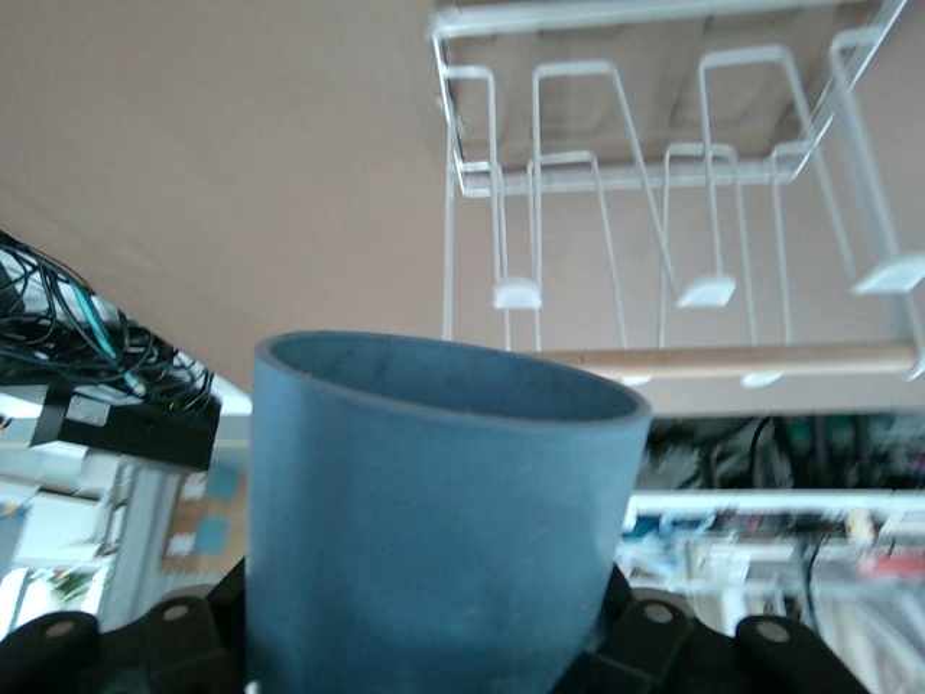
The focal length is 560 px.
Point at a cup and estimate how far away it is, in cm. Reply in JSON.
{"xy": [435, 506], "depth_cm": 9.3}
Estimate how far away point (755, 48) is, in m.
0.298
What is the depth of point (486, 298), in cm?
57.0
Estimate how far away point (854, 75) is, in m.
0.302
